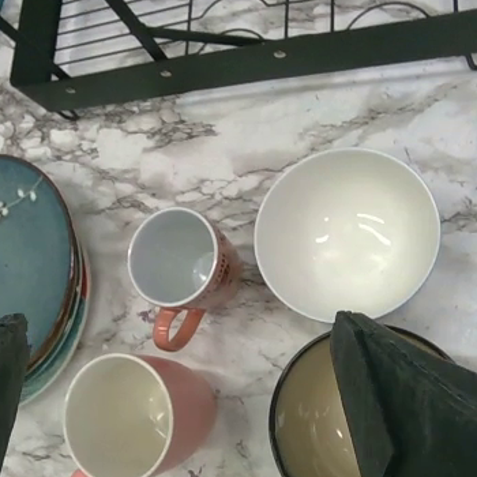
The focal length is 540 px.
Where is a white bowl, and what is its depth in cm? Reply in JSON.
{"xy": [349, 228], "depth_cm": 40.4}
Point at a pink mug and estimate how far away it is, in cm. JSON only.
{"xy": [139, 414], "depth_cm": 42.7}
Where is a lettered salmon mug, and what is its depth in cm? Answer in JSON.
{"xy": [186, 266], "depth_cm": 42.7}
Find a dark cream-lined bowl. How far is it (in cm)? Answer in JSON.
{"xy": [310, 435], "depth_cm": 35.0}
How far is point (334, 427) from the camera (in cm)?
36.4
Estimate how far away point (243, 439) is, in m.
0.407
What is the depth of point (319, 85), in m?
0.442
